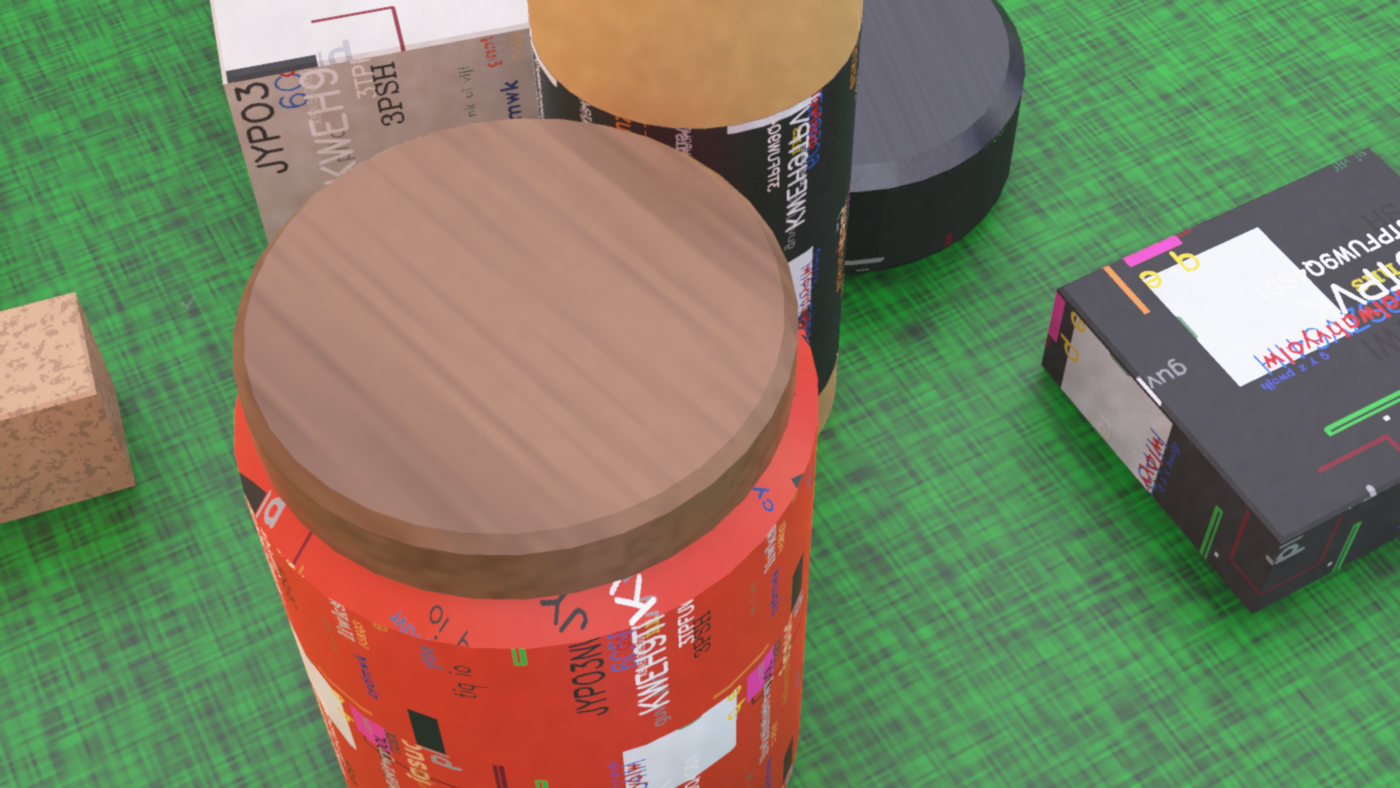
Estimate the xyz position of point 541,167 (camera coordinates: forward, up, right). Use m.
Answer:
(0.289, 0.034, -0.024)

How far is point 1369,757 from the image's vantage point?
1.201 ft

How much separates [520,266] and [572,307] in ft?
0.036

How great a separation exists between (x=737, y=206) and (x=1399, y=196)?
199 millimetres

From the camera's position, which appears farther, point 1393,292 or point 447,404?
point 1393,292

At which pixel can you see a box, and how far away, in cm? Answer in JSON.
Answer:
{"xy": [1255, 375], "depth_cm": 38.8}

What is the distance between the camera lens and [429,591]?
10.18 inches

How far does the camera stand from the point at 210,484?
1.339ft

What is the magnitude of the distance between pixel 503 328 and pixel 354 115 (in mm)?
148

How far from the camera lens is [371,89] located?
39.8 centimetres

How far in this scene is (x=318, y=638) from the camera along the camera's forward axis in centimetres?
28.4

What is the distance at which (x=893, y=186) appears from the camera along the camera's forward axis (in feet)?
1.363

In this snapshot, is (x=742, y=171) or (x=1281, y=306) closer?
(x=742, y=171)

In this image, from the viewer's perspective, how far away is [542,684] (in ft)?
0.883

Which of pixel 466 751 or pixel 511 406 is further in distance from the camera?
pixel 466 751

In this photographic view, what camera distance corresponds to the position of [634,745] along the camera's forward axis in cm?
29.0

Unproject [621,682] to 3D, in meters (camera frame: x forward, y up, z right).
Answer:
(0.274, -0.041, -0.011)

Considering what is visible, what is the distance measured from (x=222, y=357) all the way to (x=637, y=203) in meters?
0.176
